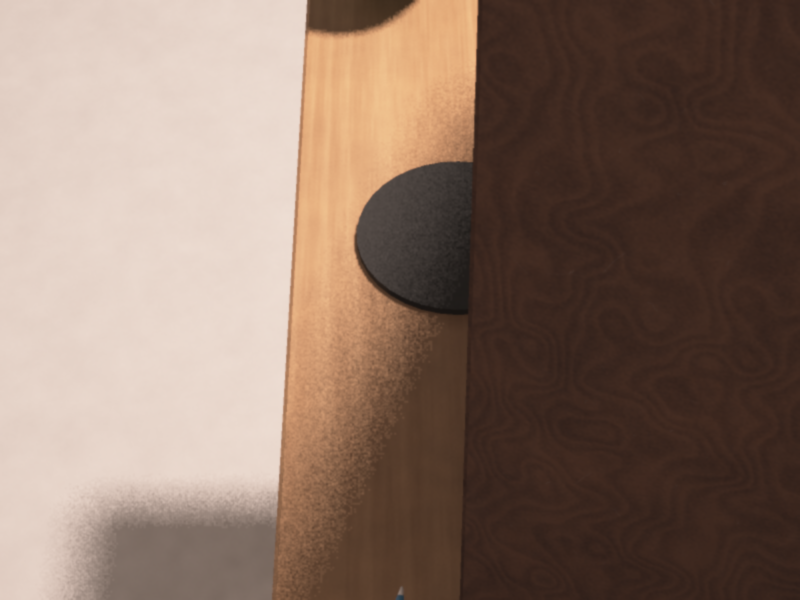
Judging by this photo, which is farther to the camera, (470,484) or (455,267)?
(455,267)

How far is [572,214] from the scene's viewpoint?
1.274 feet

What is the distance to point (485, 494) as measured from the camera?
505mm

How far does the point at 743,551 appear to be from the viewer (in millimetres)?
474

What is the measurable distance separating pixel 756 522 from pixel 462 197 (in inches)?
12.43

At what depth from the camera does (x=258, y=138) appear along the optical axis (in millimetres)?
1719

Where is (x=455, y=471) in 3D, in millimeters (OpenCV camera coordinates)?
(24, 75, 636)

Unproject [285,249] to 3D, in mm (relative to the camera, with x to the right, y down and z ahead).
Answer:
(-126, -56, 1602)

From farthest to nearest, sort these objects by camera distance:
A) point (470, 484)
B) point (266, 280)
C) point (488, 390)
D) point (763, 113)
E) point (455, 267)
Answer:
point (266, 280)
point (455, 267)
point (470, 484)
point (488, 390)
point (763, 113)

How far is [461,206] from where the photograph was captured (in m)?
0.735

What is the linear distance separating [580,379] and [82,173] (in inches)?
52.24

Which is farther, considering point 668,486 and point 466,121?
point 466,121

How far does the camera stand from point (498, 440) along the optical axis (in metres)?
0.478

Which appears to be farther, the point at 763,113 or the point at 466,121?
the point at 466,121

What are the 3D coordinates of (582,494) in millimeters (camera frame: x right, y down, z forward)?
(61, 65, 483)

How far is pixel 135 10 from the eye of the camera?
1879 millimetres

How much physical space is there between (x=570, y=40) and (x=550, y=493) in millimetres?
192

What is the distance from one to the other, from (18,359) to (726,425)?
3.889 ft

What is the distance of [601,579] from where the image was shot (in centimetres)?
51.8

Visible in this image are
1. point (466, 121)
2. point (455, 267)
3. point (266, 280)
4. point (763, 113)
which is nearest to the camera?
point (763, 113)

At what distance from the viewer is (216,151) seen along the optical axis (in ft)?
5.595

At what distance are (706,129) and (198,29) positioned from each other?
61.68 inches

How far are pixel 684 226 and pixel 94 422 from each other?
1151 mm
